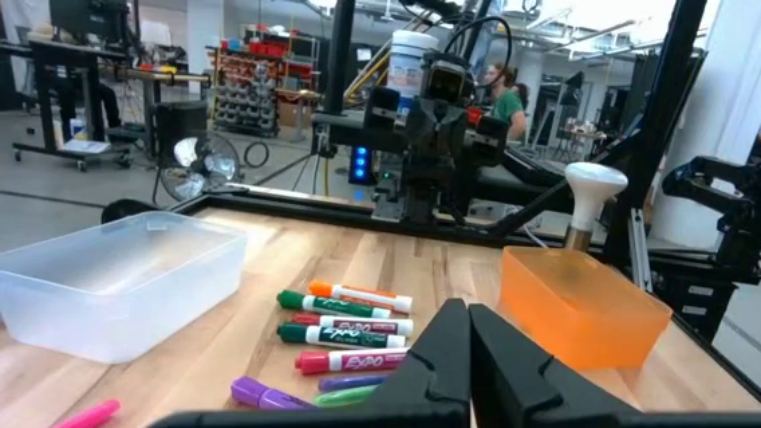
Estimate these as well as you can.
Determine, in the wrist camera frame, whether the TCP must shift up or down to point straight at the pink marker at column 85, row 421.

down

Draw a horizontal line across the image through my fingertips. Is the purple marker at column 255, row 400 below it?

yes

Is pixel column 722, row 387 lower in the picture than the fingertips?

yes

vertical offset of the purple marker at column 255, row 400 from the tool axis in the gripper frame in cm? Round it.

down: 18

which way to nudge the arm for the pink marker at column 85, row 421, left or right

left

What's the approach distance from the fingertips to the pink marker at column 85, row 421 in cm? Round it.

14

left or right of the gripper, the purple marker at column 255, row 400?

left

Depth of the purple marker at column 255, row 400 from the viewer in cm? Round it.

35

